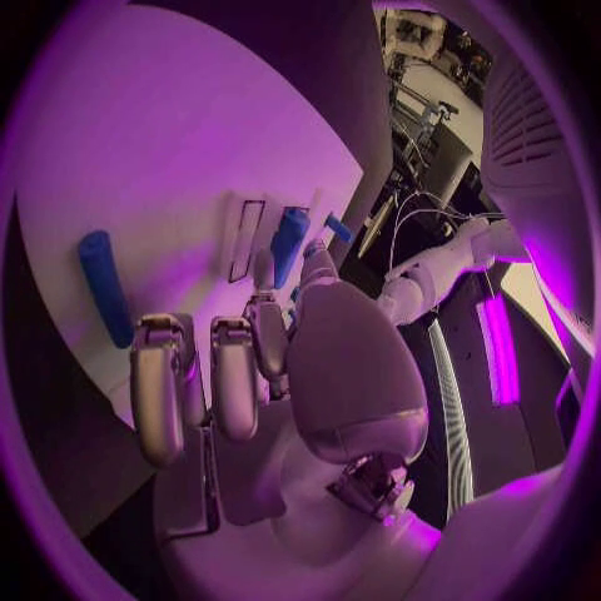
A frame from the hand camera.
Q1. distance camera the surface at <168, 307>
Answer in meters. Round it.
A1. 0.10 m

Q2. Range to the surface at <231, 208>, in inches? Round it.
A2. 4 in

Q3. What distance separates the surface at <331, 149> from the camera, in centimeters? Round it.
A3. 16 cm

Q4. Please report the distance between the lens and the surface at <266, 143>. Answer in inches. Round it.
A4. 4 in

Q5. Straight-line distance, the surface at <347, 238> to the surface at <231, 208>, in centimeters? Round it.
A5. 18 cm

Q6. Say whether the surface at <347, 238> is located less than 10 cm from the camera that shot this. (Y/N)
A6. N

